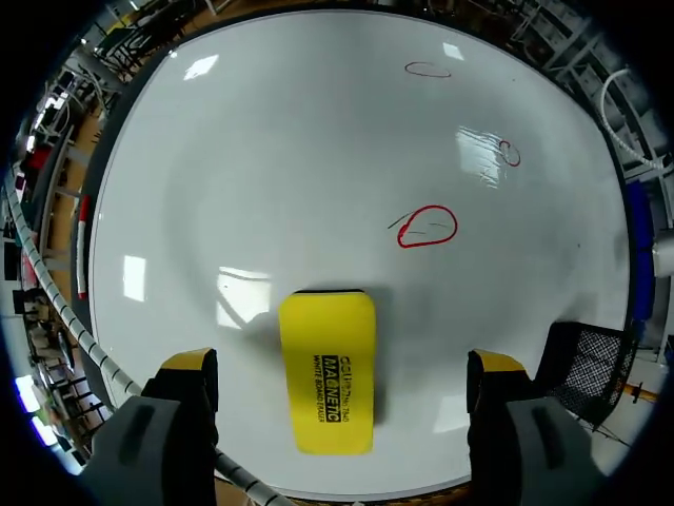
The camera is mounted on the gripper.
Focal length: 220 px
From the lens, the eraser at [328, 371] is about 10.5 cm away.
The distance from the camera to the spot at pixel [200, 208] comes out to 13.8 cm.
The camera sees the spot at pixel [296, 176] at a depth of 13.9 cm.
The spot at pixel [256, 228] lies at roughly 13.7 cm from the camera.
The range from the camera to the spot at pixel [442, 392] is 13.0 cm.
